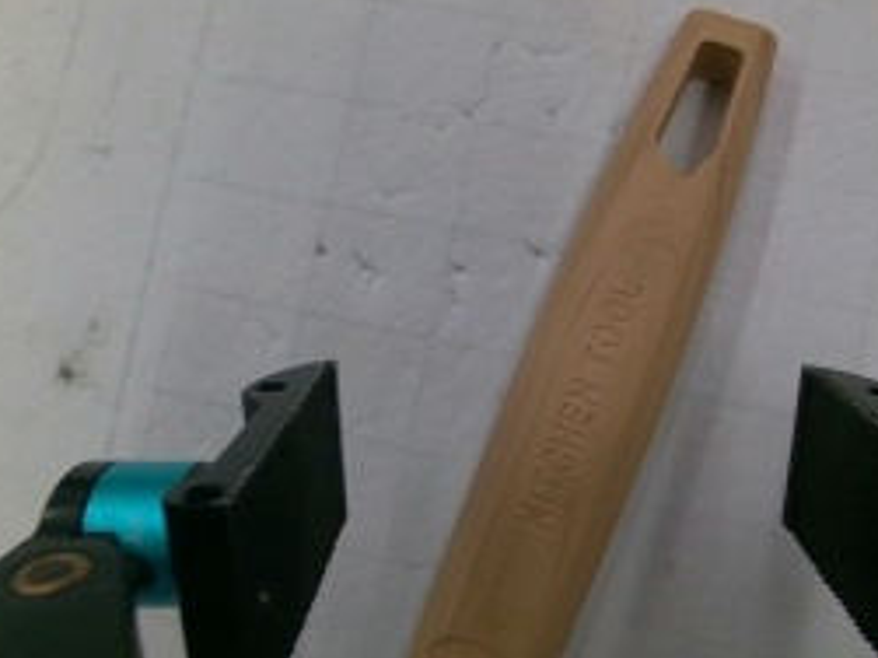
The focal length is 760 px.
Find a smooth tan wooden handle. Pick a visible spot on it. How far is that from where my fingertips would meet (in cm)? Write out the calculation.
Where the fingertips would meet: pixel (558, 428), depth ≈ 11.4 cm
Smooth tan wooden handle: pixel (592, 432), depth ≈ 11.2 cm
Ahead = object depth - fingertip depth = 11.2 - 11.4 = -0.2 cm
Right of the fingertips ≈ 0.5 cm
Down from the fingertips ≈ 0.0 cm
Total distance = √(ahead² + right² + down²) = √((-0.2)² + 0.5² + 0.0²) = 0.5 cm
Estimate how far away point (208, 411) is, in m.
0.137
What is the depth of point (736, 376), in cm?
12.8
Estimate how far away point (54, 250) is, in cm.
14.1
